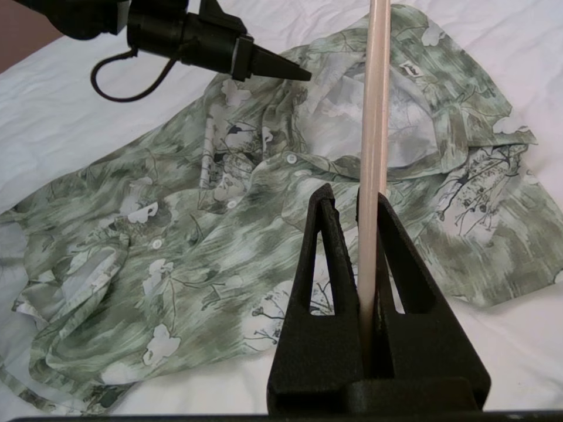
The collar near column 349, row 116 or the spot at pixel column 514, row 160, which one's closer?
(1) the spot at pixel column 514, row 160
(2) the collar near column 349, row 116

1

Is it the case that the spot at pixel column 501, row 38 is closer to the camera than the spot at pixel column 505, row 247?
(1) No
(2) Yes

1

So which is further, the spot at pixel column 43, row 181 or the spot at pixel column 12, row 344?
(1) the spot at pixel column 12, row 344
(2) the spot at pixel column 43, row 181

2

